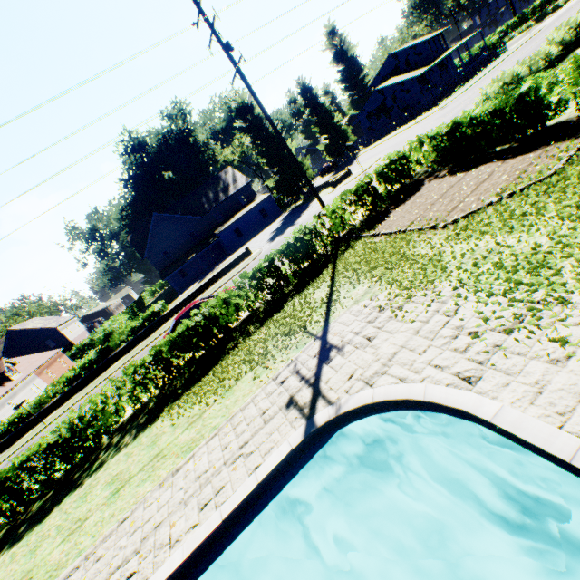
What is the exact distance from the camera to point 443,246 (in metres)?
8.16

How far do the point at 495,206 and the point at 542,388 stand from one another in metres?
6.26

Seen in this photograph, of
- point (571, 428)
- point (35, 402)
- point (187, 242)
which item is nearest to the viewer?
point (571, 428)

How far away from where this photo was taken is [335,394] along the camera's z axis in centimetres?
602

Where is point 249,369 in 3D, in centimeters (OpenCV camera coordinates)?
(-126, 247, 905)

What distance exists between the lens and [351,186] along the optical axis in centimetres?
2661

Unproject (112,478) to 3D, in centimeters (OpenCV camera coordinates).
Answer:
(-542, 578, 887)

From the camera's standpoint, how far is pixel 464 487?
5840 millimetres

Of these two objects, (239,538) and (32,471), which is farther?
(32,471)

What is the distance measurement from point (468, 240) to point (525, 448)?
5480mm

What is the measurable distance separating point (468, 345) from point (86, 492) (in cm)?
1174

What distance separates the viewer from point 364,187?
1405 cm

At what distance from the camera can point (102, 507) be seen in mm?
7922

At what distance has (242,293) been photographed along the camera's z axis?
1254 centimetres

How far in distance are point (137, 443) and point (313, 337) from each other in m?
7.14

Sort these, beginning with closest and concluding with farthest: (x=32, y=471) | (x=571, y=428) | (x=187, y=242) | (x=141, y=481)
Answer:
(x=571, y=428) → (x=141, y=481) → (x=32, y=471) → (x=187, y=242)

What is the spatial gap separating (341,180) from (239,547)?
32151mm

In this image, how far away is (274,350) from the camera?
934 centimetres

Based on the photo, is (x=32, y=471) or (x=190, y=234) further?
(x=190, y=234)

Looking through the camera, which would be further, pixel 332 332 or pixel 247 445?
pixel 332 332

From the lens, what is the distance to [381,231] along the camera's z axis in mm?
12273

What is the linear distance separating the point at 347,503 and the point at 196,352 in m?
8.13

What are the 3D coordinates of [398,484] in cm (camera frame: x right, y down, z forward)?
(235, 422, 629)
